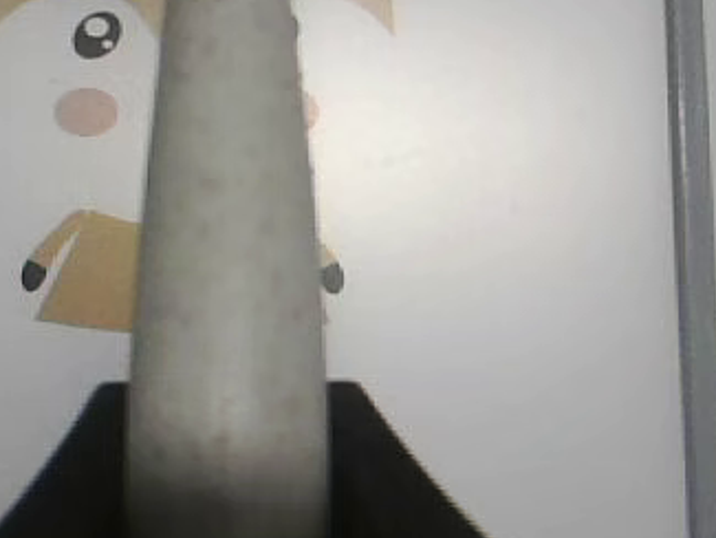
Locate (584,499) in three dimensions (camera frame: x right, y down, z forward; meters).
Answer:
(0.044, 0.045, 0.222)

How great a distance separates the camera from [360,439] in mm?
103

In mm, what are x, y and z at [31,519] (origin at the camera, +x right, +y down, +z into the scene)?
(-27, 21, 87)

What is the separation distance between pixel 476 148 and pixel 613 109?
29 millimetres

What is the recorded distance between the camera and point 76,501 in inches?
3.53

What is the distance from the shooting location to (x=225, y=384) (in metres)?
0.085

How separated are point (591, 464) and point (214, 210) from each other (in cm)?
15.0

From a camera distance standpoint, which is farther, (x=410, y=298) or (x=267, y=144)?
(x=410, y=298)

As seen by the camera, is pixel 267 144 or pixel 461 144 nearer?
pixel 267 144

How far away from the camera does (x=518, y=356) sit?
0.224m

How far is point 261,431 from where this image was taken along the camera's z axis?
0.280 ft

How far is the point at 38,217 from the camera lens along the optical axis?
222mm

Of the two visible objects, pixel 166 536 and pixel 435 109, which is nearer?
pixel 166 536

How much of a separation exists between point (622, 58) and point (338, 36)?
5.9cm

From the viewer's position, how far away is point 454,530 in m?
0.089

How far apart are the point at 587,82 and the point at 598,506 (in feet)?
0.282

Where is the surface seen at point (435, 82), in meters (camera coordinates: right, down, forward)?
(0.016, -0.039, 0.229)

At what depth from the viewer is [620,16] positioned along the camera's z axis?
0.764 ft

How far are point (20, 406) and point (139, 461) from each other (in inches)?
5.54

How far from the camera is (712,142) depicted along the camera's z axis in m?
0.234

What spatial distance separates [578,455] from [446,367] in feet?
0.101
